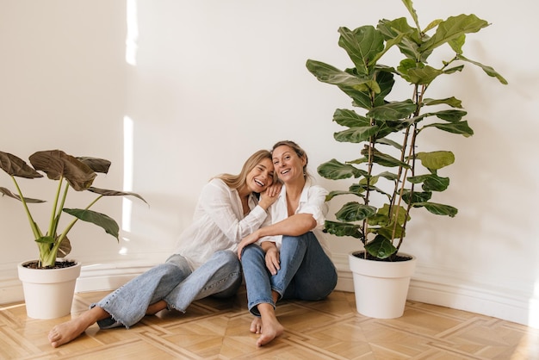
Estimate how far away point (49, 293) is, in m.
2.25
